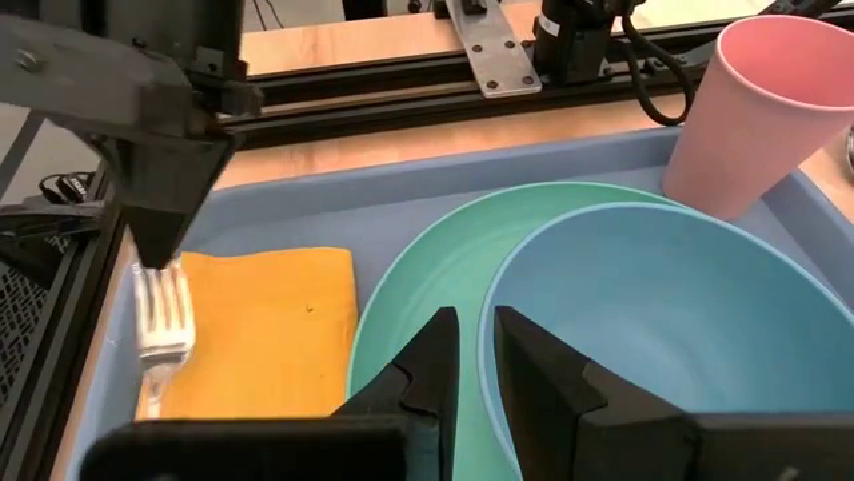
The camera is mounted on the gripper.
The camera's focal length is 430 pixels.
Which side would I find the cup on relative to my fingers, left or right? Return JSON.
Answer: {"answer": "right"}
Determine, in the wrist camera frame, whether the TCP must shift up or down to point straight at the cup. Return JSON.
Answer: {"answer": "up"}
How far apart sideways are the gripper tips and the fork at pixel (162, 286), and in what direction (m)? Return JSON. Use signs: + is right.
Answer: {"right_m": -0.149}
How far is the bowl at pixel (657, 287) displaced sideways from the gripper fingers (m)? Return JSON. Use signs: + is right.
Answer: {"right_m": 0.102}
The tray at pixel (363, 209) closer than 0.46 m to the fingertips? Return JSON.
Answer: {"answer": true}
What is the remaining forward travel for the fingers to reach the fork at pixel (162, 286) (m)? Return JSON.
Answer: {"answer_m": 0.103}
